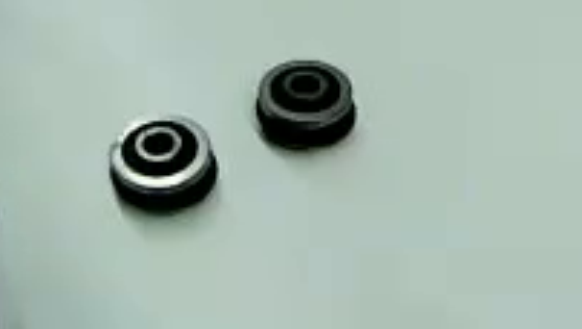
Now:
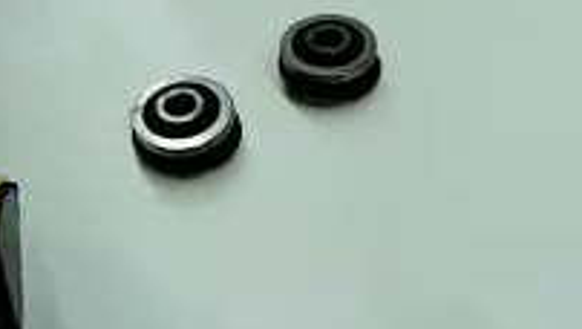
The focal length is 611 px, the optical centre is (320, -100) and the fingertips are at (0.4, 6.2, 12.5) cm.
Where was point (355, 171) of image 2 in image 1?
[331, 214]
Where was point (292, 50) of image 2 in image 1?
[270, 94]
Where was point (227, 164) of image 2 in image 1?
[203, 203]
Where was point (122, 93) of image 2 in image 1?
[101, 127]
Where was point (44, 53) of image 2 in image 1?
[24, 80]
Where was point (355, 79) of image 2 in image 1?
[331, 125]
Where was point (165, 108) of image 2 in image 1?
[144, 146]
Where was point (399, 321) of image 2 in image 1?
out of view
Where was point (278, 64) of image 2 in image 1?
[255, 108]
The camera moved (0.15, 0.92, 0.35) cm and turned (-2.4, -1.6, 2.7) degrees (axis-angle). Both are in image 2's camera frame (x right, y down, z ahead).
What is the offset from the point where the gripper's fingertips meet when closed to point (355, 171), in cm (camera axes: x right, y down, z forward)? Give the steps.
Same point in image 1: (331, 214)
Lens distortion: too large to triangulate
Estimated depth ≈ 22.0 cm
Right of the camera ≈ 1.4 cm
Down from the camera ≈ 10.5 cm
From the fingertips = (right, down, depth) - fingertips = (1.4, 10.5, 22.0) - (0.4, 6.2, 12.5) = (1.0, 4.3, 9.5) cm
Between the fingers? no
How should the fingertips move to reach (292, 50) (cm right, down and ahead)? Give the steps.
Same point in image 1: (270, 94)
Lens distortion: too large to triangulate
Estimated depth ≈ 25.9 cm
Right of the camera = (x - centre x) * depth / focal length = (292 - 320) * 25.9 / 611 = -1.2 cm
Down from the camera = (y - centre y) * depth / focal length = (50 - (-100)) * 25.9 / 611 = 6.4 cm
From the fingertips = (right, down, depth) - fingertips = (-1.2, 6.4, 25.9) - (0.4, 6.2, 12.5) = (-1.6, 0.2, 13.4) cm
Between the fingers? no
